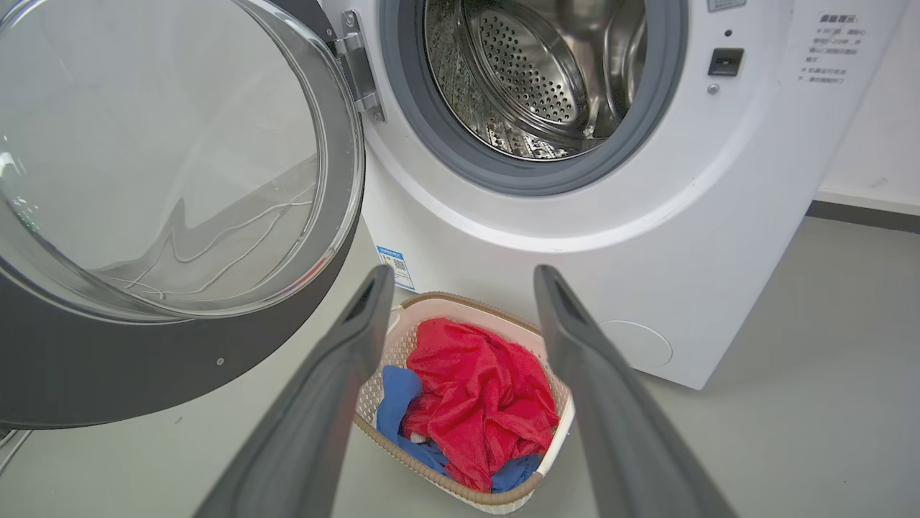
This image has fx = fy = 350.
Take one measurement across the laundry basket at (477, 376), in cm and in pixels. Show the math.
Physical size ~ 24.8 cm
Edges: (427, 478), (509, 314)
Apparent size = sqrt((509 - 427)**2 + (478 - 314)**2) = 183 px
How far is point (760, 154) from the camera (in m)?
0.300
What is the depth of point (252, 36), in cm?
36.5
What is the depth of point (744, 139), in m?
0.302
